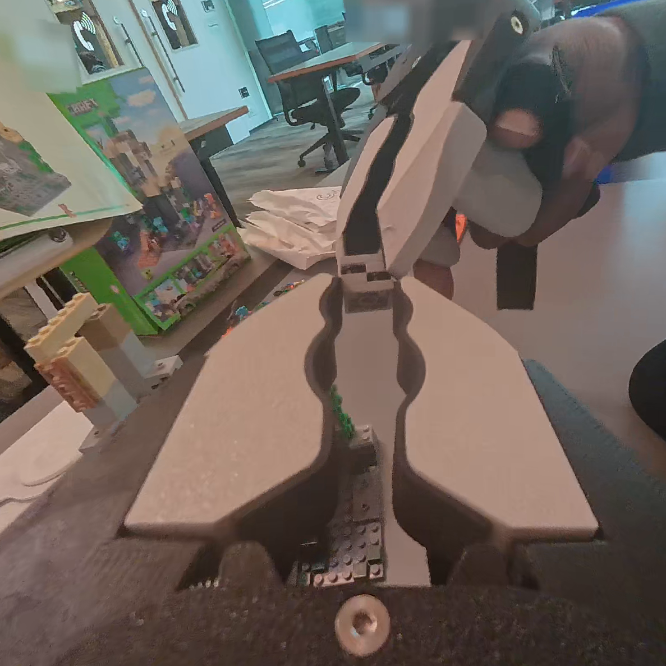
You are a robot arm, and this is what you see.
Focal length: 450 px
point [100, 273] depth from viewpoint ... 52.6cm.
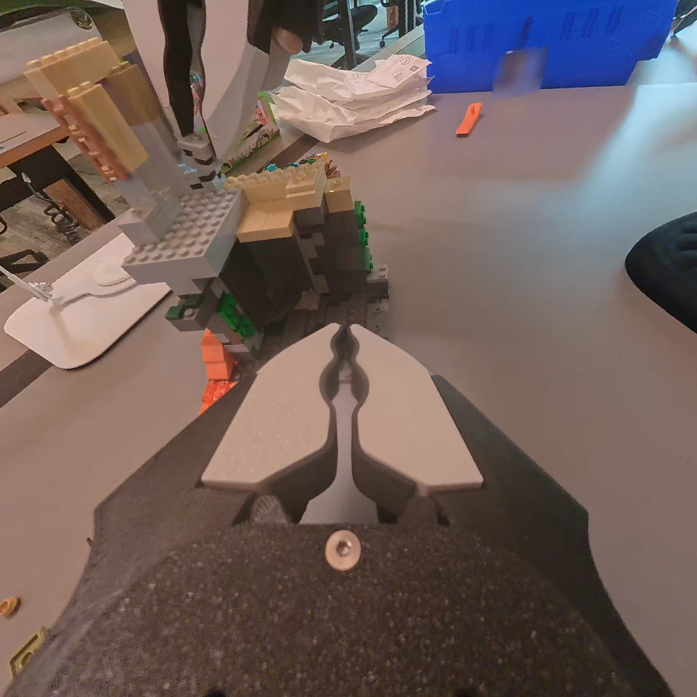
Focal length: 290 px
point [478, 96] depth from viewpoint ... 43.9cm.
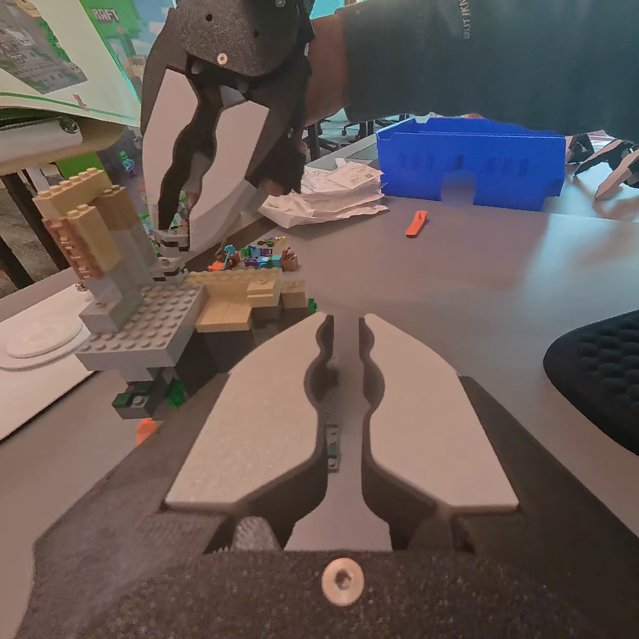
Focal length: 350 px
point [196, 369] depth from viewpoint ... 24.8cm.
